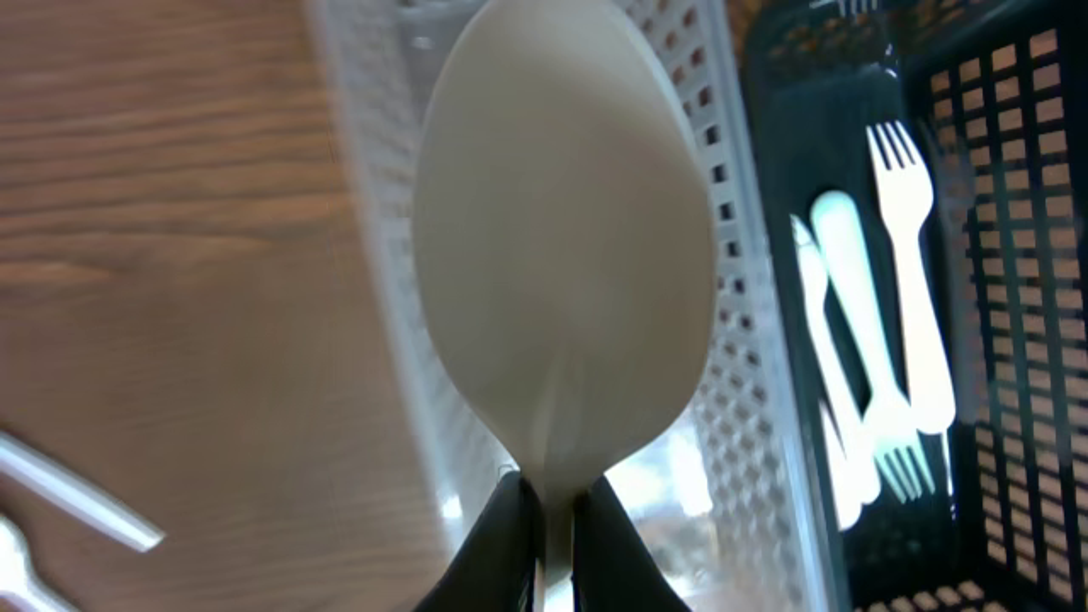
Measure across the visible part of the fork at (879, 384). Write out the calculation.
Real span ≈ 16.7 cm
Endpoints: (825, 192), (911, 498)
Span in pixels = sqrt((911 - 825)^2 + (498 - 192)^2) = 318 px
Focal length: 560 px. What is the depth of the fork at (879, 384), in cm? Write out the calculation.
Distance from the camera = focal length * real span / span in pixels = 560 * 16.7 / 318 = 29.4 cm
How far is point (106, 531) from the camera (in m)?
0.270
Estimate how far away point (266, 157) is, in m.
0.257
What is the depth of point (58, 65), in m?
0.246
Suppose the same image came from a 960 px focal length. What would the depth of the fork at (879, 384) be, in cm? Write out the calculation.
Distance from the camera = focal length * real span / span in pixels = 960 * 16.7 / 318 = 50.4 cm
